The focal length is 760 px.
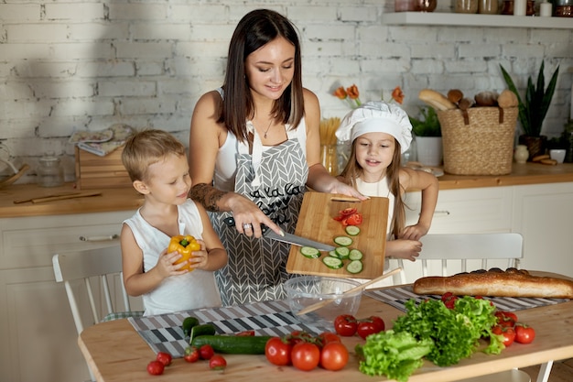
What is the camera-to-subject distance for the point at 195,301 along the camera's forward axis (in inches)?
89.2

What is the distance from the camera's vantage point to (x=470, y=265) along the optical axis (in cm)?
381

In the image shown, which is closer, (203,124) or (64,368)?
(203,124)

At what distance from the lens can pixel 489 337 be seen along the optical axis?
1.80 metres

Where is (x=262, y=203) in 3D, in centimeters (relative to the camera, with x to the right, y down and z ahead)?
(-8, 4, 256)

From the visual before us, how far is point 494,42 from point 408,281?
5.13 ft

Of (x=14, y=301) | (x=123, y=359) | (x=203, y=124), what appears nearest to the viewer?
(x=123, y=359)

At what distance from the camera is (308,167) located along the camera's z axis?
268cm

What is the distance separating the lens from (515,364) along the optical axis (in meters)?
1.71

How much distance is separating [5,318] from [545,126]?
10.4ft

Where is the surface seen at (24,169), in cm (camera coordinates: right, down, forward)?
(-117, -9, 341)

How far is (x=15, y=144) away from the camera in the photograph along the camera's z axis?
11.4 feet

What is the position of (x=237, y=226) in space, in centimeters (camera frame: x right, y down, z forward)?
(-14, 10, 217)

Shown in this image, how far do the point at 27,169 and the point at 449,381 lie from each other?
2434 millimetres

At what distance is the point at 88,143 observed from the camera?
3.39 m

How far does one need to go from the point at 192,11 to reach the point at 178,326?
2.12 metres

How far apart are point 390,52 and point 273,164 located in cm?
177

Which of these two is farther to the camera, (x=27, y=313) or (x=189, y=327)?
(x=27, y=313)

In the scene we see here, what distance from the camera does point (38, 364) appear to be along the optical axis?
3160 mm

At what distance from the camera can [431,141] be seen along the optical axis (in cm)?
404

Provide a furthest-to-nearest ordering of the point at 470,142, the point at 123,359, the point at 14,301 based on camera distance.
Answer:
the point at 470,142 → the point at 14,301 → the point at 123,359

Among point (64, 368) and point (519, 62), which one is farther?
point (519, 62)

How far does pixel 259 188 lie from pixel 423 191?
0.92 meters
